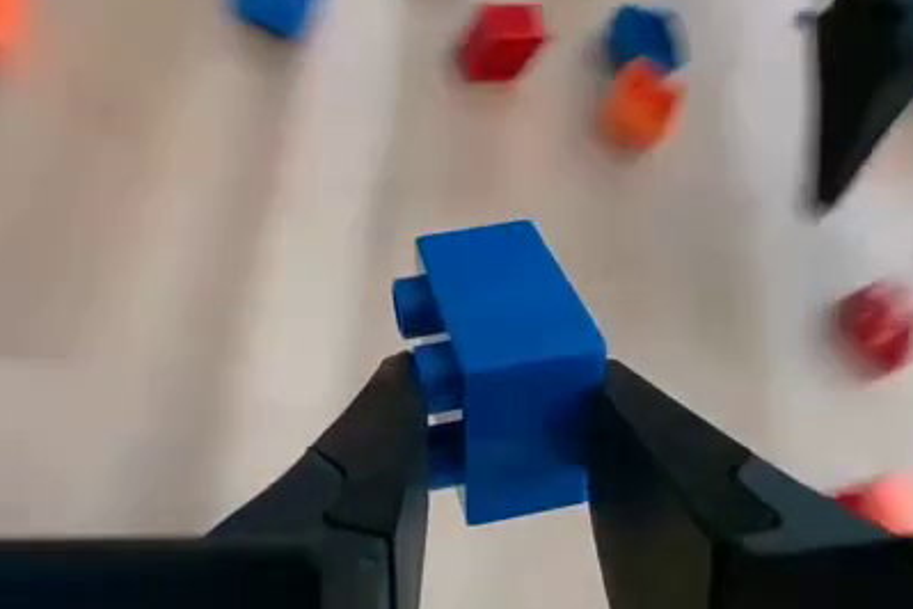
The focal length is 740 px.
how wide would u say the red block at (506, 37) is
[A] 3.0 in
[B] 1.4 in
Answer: [B] 1.4 in
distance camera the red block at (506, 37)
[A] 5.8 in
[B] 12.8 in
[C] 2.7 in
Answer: [B] 12.8 in
